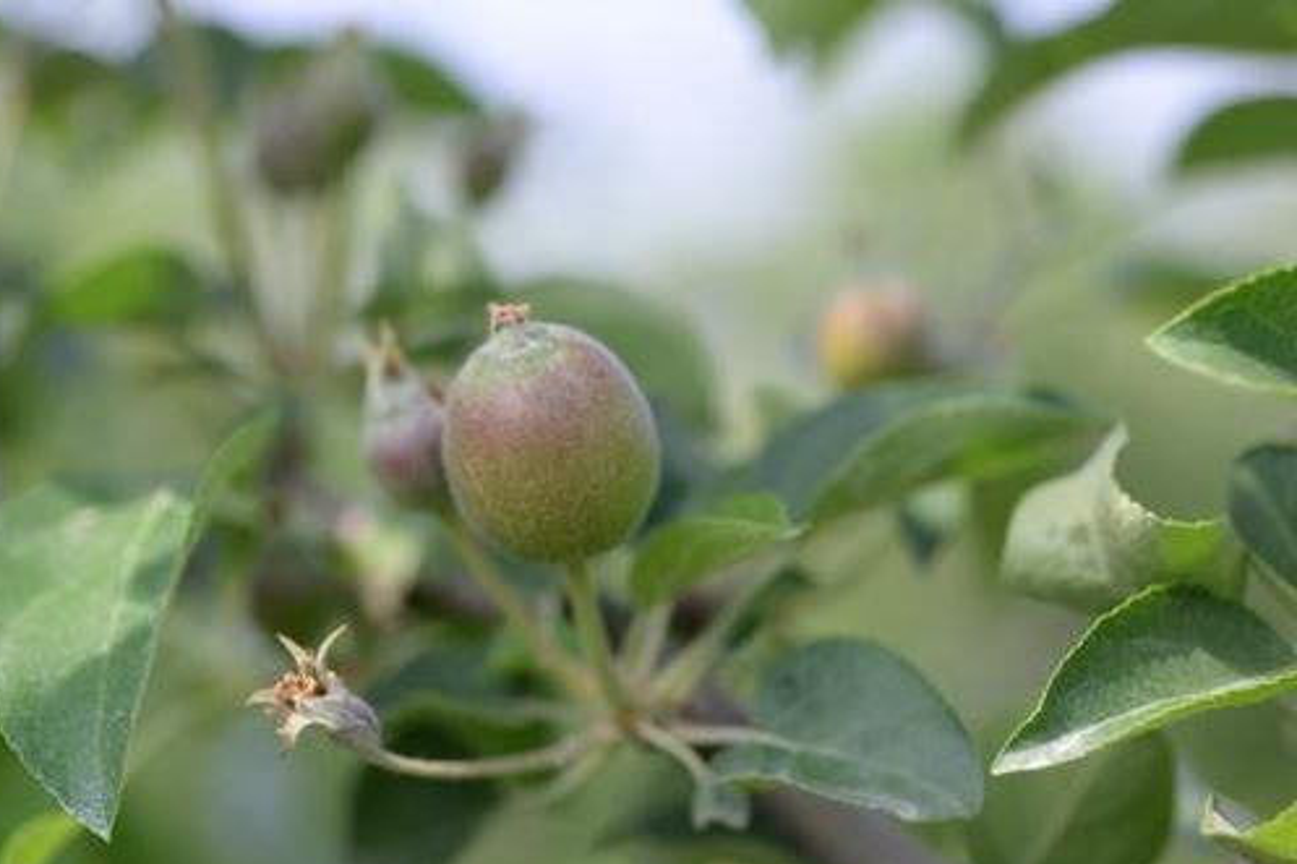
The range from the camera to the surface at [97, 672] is 402 mm.
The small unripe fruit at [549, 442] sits 404 mm from the camera.
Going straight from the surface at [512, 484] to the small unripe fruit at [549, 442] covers 6 mm.
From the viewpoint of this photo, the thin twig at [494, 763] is 430 mm away.
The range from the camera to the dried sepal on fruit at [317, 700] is 396 mm.
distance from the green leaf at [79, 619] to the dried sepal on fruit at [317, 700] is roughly 32 mm
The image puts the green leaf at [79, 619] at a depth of 415 mm.
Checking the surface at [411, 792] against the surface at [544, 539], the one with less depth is the surface at [544, 539].
